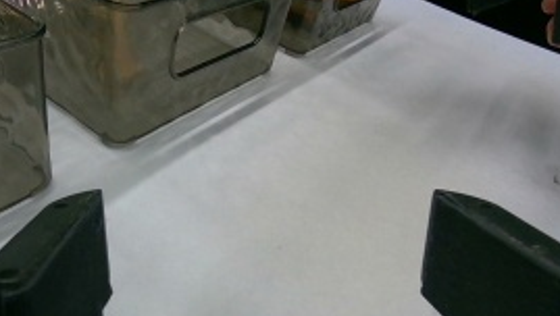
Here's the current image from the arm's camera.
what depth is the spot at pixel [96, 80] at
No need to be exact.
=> 0.21 m
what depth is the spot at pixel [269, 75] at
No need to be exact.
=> 0.33 m
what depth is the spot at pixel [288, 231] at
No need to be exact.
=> 0.22 m
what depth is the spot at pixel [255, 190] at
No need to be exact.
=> 0.23 m
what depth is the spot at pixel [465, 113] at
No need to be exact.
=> 0.36 m
